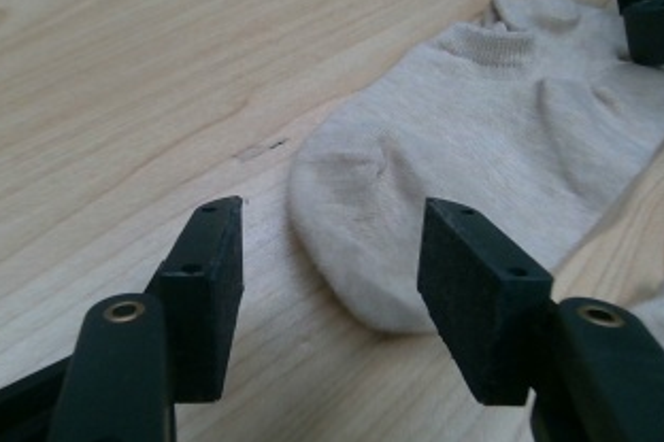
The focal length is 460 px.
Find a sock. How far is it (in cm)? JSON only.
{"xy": [513, 122], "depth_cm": 16.2}
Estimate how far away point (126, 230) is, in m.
0.132
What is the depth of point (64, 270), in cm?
12.5
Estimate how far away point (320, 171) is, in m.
0.137
